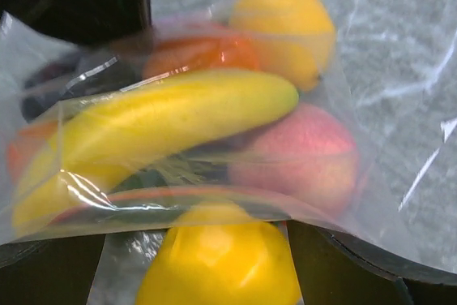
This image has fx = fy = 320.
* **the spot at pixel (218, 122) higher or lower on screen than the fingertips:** Higher.
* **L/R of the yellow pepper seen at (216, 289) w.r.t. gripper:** Right.
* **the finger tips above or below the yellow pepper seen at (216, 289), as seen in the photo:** Above.
